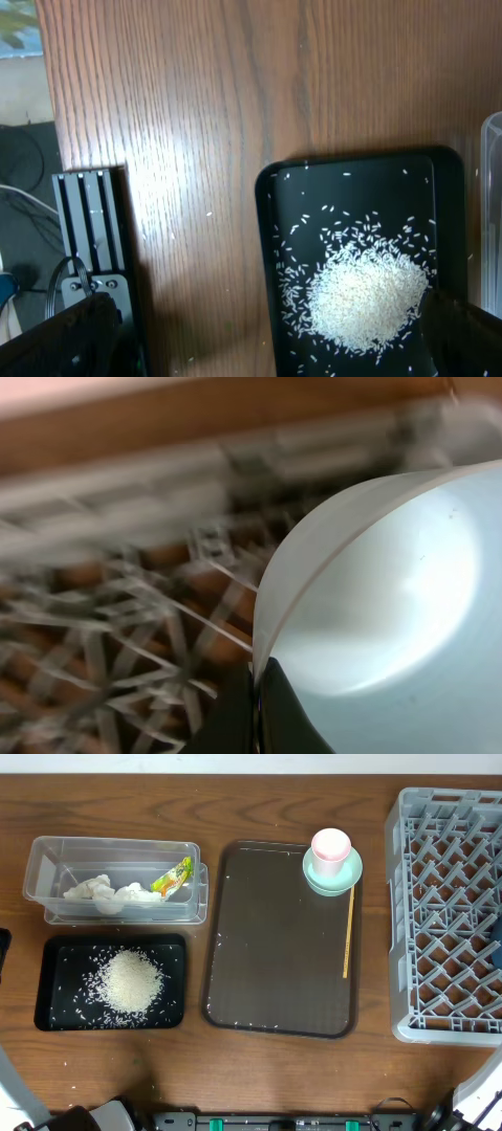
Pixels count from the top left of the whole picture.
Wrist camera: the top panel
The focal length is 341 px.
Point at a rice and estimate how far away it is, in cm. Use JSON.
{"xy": [363, 299], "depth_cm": 35.9}
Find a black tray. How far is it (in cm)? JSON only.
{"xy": [279, 199], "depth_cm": 34.7}
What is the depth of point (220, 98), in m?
0.339
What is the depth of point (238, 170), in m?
0.349
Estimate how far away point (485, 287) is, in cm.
35.4
